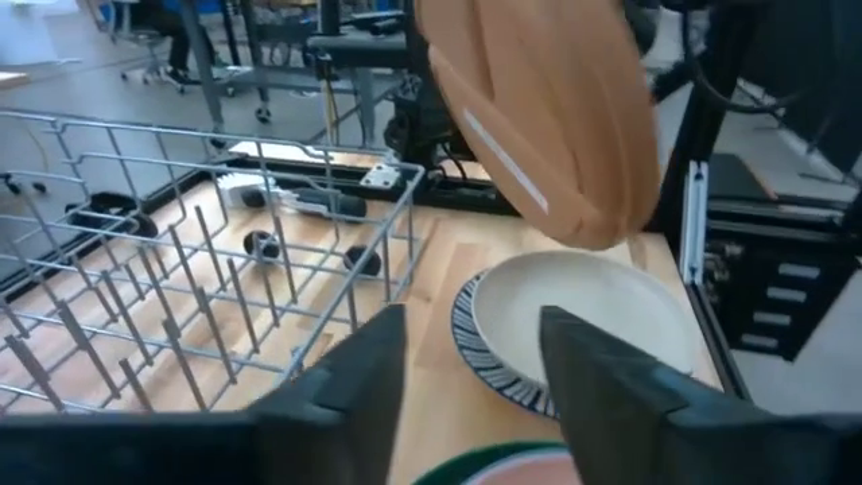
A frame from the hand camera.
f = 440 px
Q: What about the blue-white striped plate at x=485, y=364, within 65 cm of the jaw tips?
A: Yes
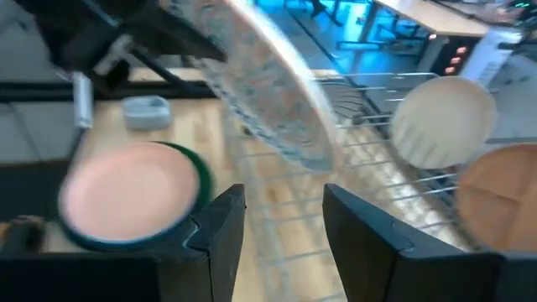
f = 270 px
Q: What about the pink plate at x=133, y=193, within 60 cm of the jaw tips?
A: Yes
